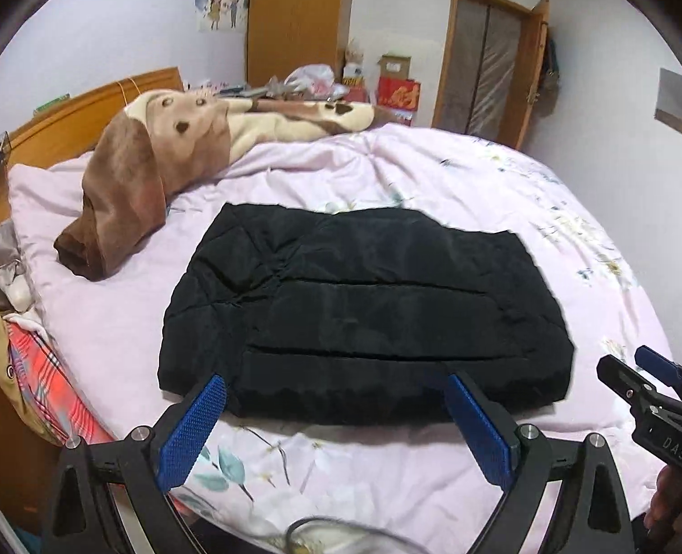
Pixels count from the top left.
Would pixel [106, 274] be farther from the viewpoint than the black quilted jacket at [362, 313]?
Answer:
yes
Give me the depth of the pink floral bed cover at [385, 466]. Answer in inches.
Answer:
9.0
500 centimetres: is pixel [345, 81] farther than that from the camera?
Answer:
no
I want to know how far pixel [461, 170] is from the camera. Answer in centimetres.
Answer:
80.5
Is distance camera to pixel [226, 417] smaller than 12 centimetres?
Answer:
no
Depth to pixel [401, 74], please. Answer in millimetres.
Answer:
2066
